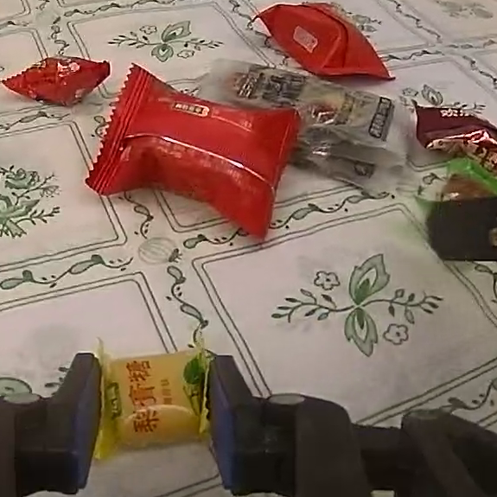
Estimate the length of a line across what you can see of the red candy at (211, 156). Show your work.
Physical span ~ 6.2 cm
Endpoints: (107, 126), (280, 176)
Span in pixels = sqrt((280 - 107)**2 + (176 - 126)**2) = 180 px
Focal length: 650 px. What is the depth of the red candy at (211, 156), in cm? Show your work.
Depth = focal length * physical span / span in pixels = 650 * 6.2 / 180 = 22.4 cm
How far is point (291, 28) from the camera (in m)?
0.302
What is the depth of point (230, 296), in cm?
19.8
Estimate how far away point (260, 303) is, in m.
0.196
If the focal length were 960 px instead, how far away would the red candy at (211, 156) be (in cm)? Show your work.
Depth = focal length * physical span / span in pixels = 960 * 6.2 / 180 = 33.1 cm
